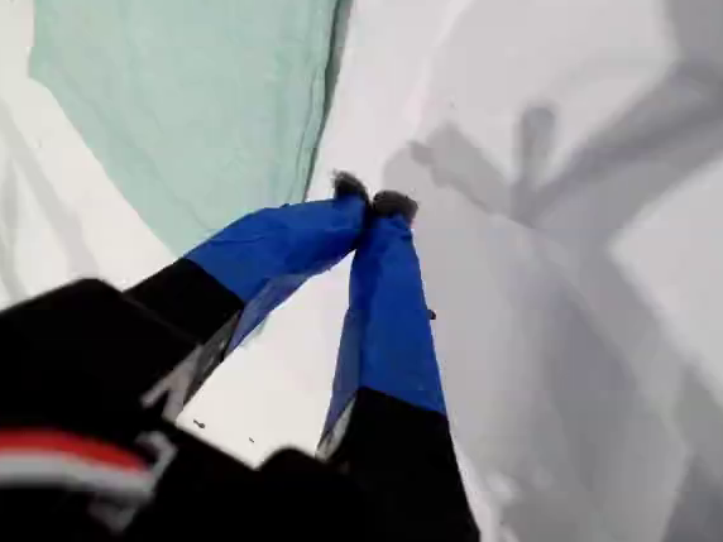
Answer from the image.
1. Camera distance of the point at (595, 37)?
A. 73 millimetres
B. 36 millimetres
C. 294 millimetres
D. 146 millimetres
D
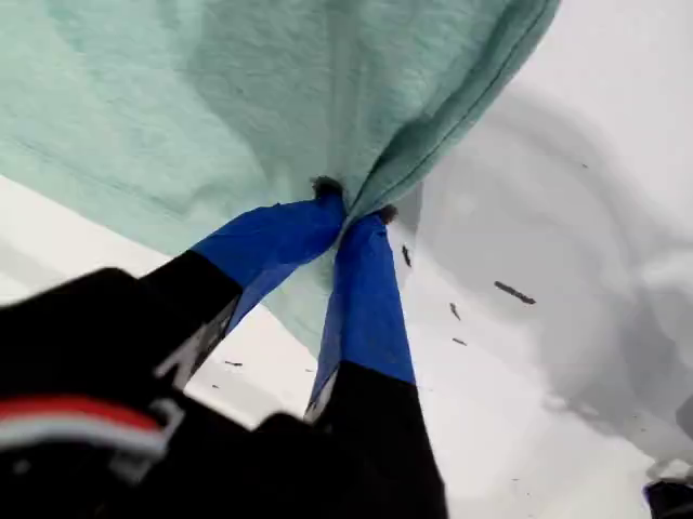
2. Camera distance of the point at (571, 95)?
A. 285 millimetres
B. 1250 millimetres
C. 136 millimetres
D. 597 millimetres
C
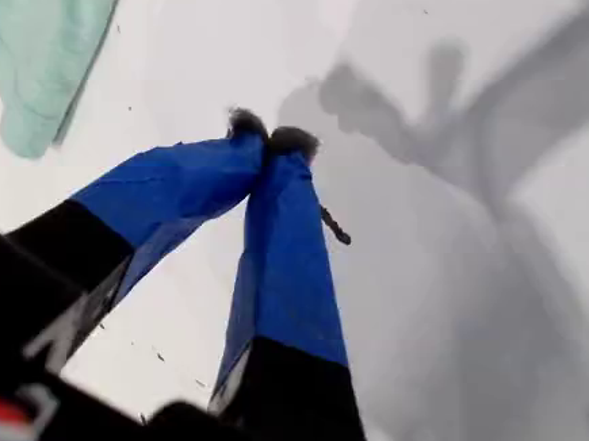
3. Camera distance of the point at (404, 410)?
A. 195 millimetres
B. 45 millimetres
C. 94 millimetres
A
